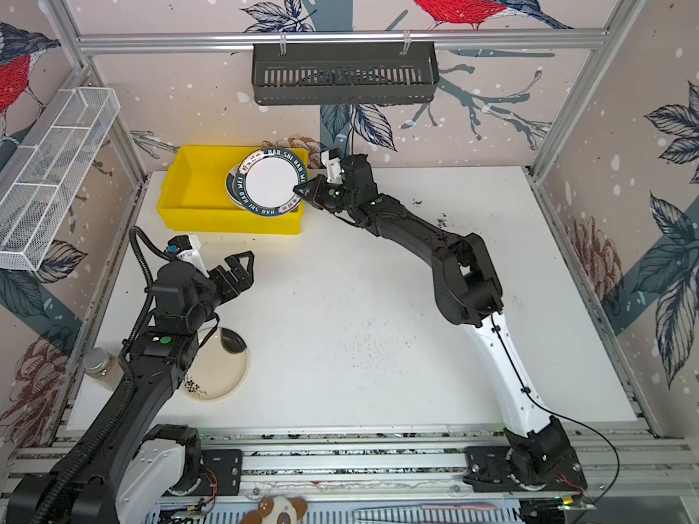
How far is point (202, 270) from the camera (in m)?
0.740
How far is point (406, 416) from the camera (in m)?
0.810
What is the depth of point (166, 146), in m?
1.230
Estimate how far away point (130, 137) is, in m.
1.191
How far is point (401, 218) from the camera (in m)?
0.786
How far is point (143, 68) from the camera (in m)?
1.034
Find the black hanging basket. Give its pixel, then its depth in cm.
(283, 73), 97.2 cm
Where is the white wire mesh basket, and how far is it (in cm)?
(18, 232), 71.7 cm
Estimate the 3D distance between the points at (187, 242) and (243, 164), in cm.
34.5
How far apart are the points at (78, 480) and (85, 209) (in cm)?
73.4
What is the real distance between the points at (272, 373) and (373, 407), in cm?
21.3
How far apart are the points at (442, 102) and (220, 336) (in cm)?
81.4
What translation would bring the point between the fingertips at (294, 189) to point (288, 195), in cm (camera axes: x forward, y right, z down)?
0.3, -1.6, 1.7
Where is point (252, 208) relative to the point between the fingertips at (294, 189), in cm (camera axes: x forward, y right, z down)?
-0.9, -10.4, 4.7
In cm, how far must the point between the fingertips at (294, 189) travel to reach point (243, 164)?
14.7
